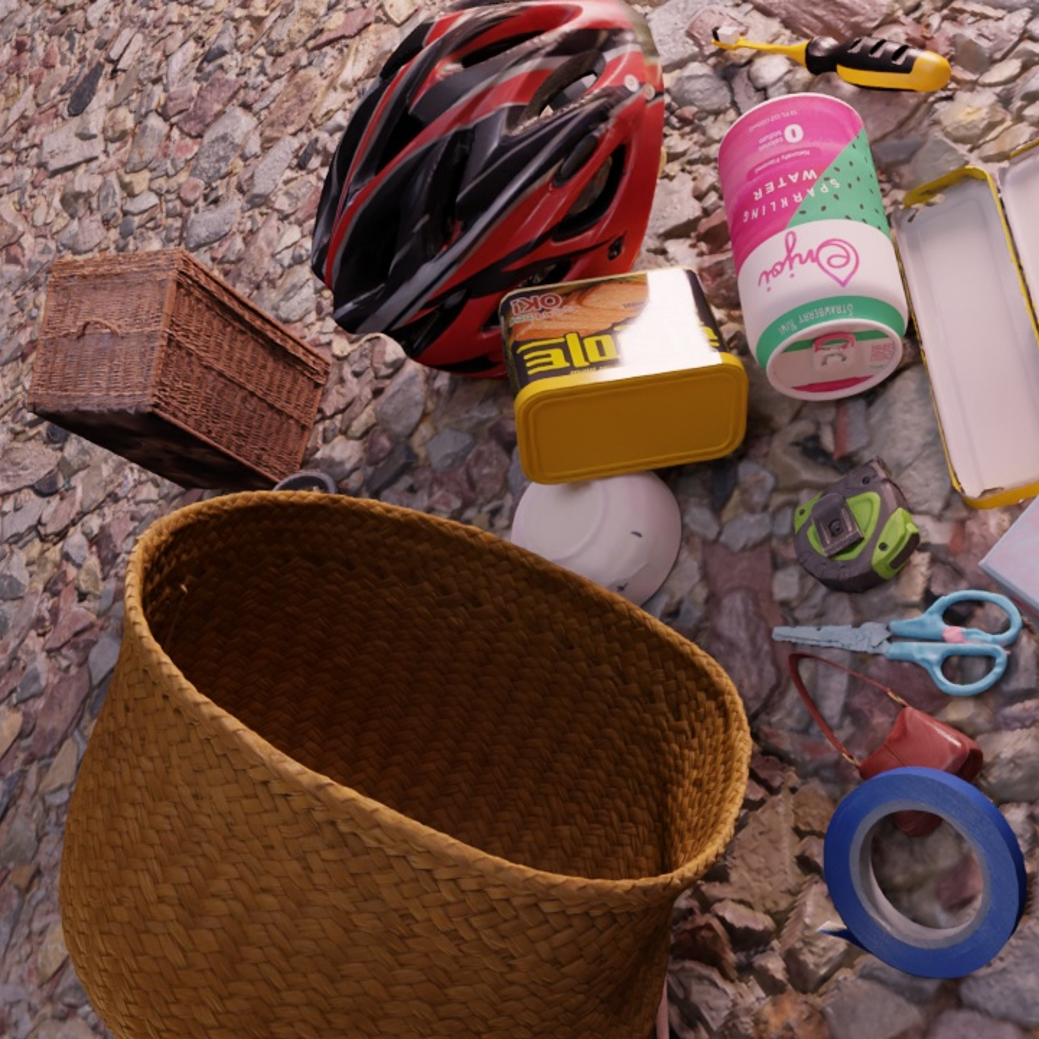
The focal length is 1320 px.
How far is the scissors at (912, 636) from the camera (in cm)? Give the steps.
Edge pixels: (773, 639), (1002, 595)
Actual span across the view ≈ 12.1 cm
Apparent span = √((1002 − 773)² + (639 − 595)²) = 233 px
Depth = focal length × actual span / apparent span = 1320 × 12.1 / 233 = 68.5 cm
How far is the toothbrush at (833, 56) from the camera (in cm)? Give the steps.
Edge pixels: (718, 48), (950, 66)
Actual span across the view ≈ 14.8 cm
Apparent span = √((950 − 718)² + (66 − 48)²) = 233 px
Depth = focal length × actual span / apparent span = 1320 × 14.8 / 233 = 83.8 cm
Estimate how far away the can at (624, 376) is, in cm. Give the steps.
Edge pixels: (514, 408), (747, 373)
Actual span across the view ≈ 13.8 cm
Apparent span = √((747 − 514)² + (408 − 373)²) = 236 px
Depth = focal length × actual span / apparent span = 1320 × 13.8 / 236 = 77.2 cm
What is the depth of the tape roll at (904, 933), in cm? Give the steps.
Edge pixels: (924, 767), (924, 978)
Actual span across the view ≈ 9.7 cm
Apparent span = 978 − 767 = 211 px
Depth = focal length × actual span / apparent span = 1320 × 9.7 / 211 = 60.7 cm
